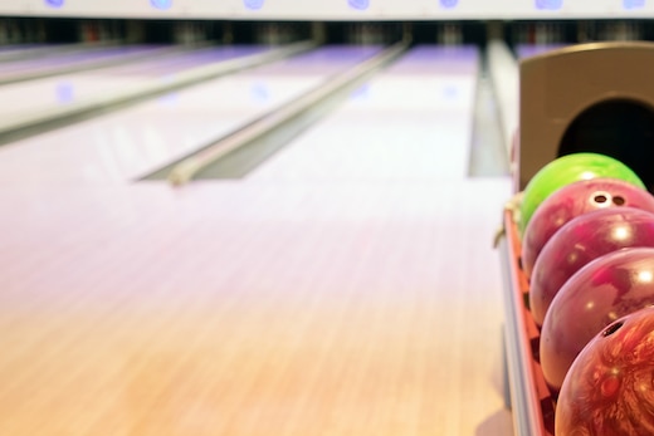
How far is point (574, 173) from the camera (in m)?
1.683
